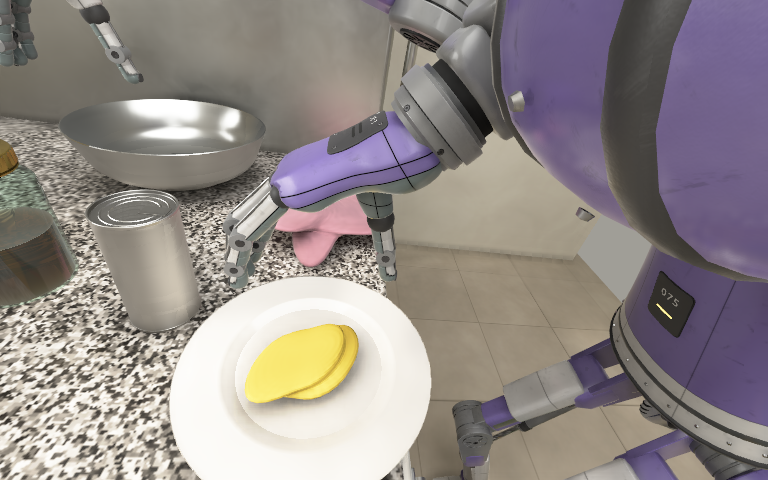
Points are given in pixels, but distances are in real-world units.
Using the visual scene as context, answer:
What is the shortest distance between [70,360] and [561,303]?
213.2cm

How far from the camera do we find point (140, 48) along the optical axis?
2.199 ft

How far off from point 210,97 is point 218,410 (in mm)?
699

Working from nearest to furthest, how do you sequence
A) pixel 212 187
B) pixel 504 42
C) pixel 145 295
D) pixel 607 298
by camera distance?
pixel 504 42 → pixel 145 295 → pixel 212 187 → pixel 607 298

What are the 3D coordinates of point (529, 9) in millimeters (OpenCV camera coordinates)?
(36, -57, 79)

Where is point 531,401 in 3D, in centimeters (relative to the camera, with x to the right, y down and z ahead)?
(30.9, 33.8, 67.0)

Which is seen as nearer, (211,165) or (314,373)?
(314,373)

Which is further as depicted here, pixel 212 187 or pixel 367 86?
pixel 367 86

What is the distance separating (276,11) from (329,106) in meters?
0.20

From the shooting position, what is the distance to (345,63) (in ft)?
2.33

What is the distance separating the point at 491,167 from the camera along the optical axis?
1.88 meters

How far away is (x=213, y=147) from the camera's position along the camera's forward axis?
733mm

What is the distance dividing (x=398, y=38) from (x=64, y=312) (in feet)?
5.15

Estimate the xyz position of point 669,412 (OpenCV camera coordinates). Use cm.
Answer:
(40.0, 24.2, 44.8)

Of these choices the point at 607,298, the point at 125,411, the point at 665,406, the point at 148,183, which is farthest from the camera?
the point at 607,298

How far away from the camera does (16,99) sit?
27.98 inches

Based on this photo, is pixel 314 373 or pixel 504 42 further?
pixel 314 373

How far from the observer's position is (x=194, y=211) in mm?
550

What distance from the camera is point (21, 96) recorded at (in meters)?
0.71

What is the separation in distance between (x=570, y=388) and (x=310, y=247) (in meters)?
0.58

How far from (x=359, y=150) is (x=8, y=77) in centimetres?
98.2

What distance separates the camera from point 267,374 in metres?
0.31

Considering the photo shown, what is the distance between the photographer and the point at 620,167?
6.3cm
